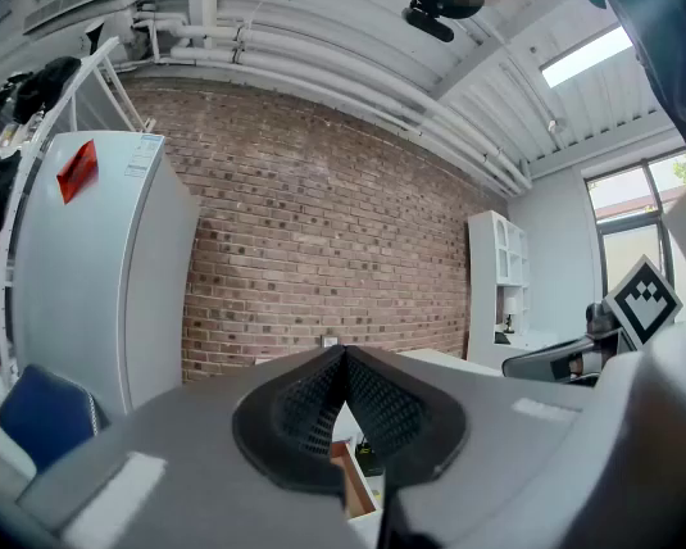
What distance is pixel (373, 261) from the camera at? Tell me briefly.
The camera is separated from pixel (373, 261) by 122.6 centimetres.
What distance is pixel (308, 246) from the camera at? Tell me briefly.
The camera is separated from pixel (308, 246) by 106.4 centimetres.
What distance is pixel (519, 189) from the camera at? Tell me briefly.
The camera is separated from pixel (519, 189) by 182.6 centimetres.
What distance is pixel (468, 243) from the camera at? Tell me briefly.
The camera is separated from pixel (468, 243) by 165.8 centimetres.
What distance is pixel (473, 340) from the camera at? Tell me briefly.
The camera is separated from pixel (473, 340) by 147.3 centimetres.
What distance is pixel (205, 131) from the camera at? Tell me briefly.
The camera is separated from pixel (205, 131) by 82.4 centimetres.
